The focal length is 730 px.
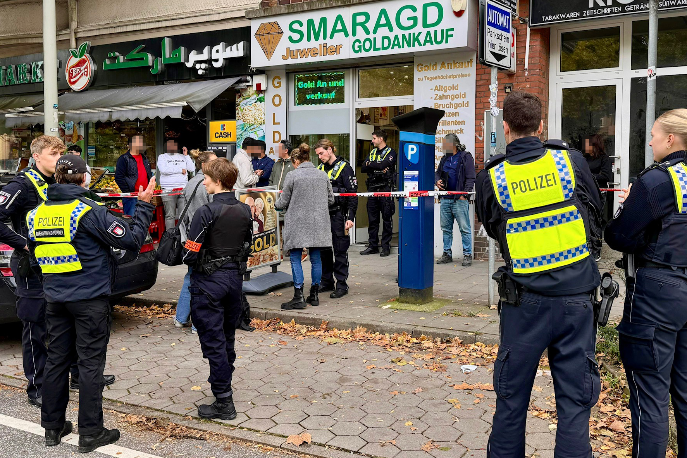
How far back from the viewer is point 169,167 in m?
12.7

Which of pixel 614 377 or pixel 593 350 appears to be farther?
pixel 614 377

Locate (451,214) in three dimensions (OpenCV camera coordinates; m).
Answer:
(1.61, -0.22, 10.99)

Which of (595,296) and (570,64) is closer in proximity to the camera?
(595,296)

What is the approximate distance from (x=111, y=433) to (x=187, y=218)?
3244 mm

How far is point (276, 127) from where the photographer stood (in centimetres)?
1324

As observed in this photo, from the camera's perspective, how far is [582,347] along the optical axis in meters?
3.38

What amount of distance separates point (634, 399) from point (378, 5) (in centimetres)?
920

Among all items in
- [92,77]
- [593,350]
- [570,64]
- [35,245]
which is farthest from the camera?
[92,77]

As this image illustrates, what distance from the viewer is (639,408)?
3570 mm

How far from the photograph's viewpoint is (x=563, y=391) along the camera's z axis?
134 inches

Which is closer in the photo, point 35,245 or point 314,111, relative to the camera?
point 35,245

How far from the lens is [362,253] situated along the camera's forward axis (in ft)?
40.0

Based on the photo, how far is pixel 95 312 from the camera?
446cm

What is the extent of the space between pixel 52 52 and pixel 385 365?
815cm

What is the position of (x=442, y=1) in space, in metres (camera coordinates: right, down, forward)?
(1.48, -3.40, 11.01)

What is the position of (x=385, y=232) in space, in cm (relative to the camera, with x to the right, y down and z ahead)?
(69, 5, 1209)

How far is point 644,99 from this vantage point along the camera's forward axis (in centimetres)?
1064

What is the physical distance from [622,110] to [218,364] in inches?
319

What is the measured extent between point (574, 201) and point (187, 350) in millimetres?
4426

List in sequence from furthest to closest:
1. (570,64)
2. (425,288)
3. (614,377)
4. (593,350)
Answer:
(570,64) → (425,288) → (614,377) → (593,350)

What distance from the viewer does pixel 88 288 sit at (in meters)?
4.43

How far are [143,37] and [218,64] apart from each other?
2.14 metres
